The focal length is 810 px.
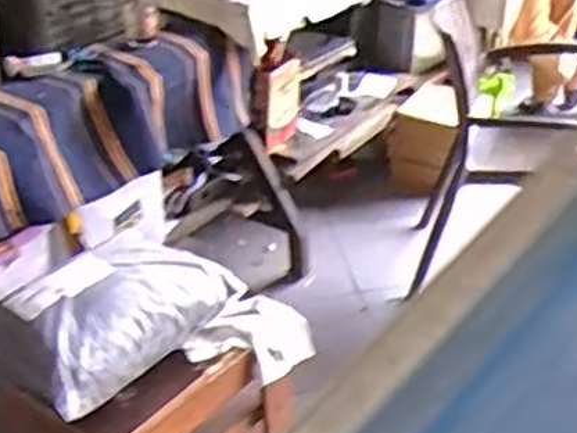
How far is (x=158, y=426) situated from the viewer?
1.437 m

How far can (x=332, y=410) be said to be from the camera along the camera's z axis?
570 millimetres

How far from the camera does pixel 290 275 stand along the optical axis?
8.348ft

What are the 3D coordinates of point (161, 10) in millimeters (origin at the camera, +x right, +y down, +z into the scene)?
(-283, -451, 1854)

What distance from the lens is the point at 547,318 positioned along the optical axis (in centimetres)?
60.3

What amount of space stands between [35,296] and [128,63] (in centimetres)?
58.0

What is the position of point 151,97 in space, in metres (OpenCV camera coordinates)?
(-0.297, -0.253, 1.794)

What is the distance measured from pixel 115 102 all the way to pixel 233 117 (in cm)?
36.2

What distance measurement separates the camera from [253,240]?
270.5cm

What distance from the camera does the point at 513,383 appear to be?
0.570 meters

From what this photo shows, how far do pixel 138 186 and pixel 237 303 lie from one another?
549 mm

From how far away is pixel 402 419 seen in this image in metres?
0.570

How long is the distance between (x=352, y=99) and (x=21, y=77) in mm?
1369

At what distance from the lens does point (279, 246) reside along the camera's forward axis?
270.4cm

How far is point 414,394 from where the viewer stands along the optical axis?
1.901ft

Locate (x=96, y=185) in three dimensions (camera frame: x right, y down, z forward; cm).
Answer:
(-42.2, -6.6, 178.8)
